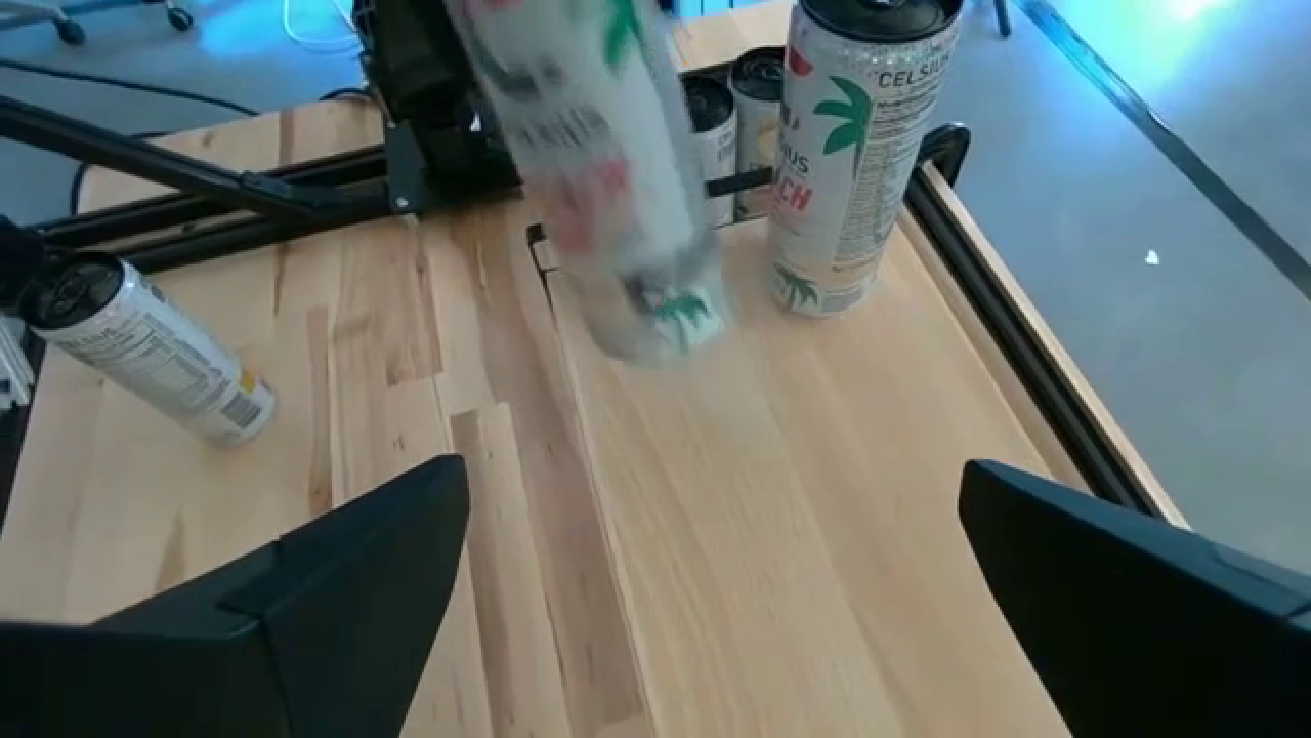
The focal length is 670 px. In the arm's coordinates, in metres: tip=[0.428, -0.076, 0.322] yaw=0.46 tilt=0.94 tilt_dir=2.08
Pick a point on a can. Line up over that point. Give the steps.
Can: pixel (871, 48)
Going straight down, the gripper lands at: (728, 668)
Error right in the image ~ 0.053 m
Error up in the image ~ 0.158 m
Image right, in the arm's axes = (cos(yaw), sin(yaw)) = (cos(0.46), sin(0.46)) = (0.896, 0.444)
Image up, in the arm's axes = (-sin(yaw), cos(yaw)) = (-0.444, 0.896)
Move = error right * image right + error up * image up = 0.053 * (0.896, 0.444) + 0.158 * (-0.444, 0.896) = (-0.023, 0.165) m
Goal = tip + move = (0.428, -0.076) + (-0.023, 0.165) = (0.405, 0.089) m
Distance to move = sqrt((-0.023)**2 + 0.165**2) = 0.167 m
Lined up already (within 0.02 m)? 0.167 >= 0.02, so no
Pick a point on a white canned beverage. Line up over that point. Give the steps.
White canned beverage: pixel (570, 60)
Going straight down, the gripper lands at: (728, 668)
Error right in the image ~ -0.036 m
Error up in the image ~ 0.118 m
Image right, in the arm's axes = (cos(yaw), sin(yaw)) = (cos(0.46), sin(0.46)) = (0.896, 0.444)
Image up, in the arm's axes = (-sin(yaw), cos(yaw)) = (-0.444, 0.896)
Move = error right * image right + error up * image up = -0.036 * (0.896, 0.444) + 0.118 * (-0.444, 0.896) = (-0.085, 0.090) m
Goal = tip + move = (0.428, -0.076) + (-0.085, 0.090) = (0.343, 0.014) m
Distance to move = sqrt((-0.085)**2 + 0.090**2) = 0.124 m
Lined up already (within 0.02 m)? 0.124 >= 0.02, so no
